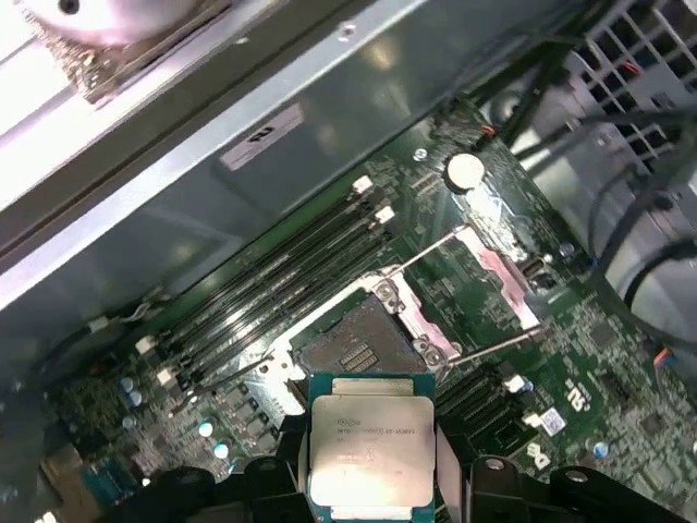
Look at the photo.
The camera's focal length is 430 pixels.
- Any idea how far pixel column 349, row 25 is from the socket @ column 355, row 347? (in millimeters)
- Around 178mm
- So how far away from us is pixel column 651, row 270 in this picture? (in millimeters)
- Around 253mm
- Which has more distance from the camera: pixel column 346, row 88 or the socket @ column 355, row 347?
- The socket @ column 355, row 347
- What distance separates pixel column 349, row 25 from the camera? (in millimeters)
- Around 104mm
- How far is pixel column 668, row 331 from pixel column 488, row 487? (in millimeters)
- Around 234mm
